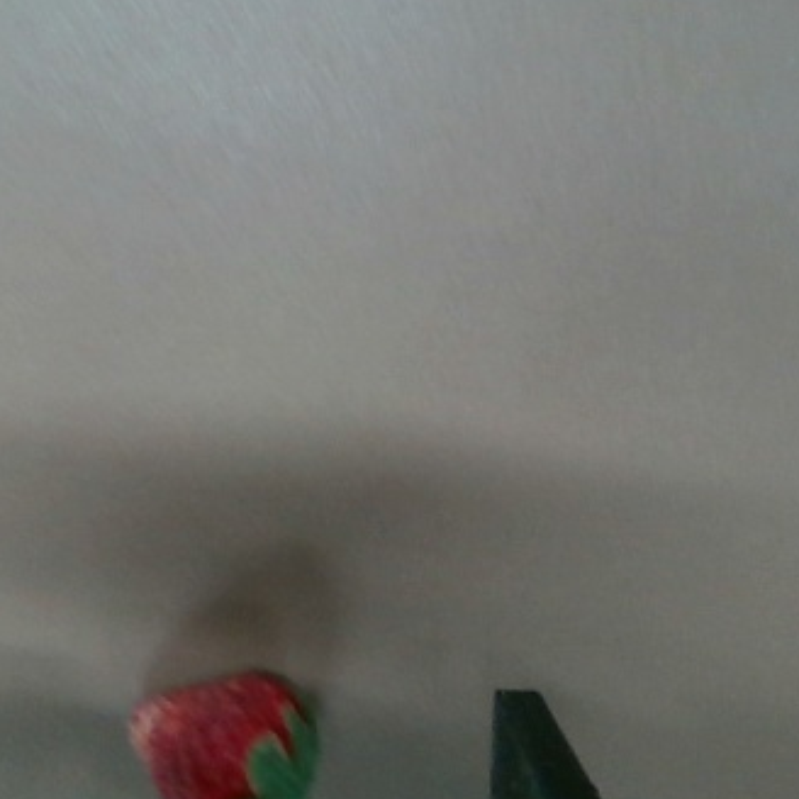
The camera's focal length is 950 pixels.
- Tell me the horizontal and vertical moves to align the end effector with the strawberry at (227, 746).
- It needs 2 mm right and 9 mm down.
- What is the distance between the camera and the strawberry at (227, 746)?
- Depth: 170 mm.
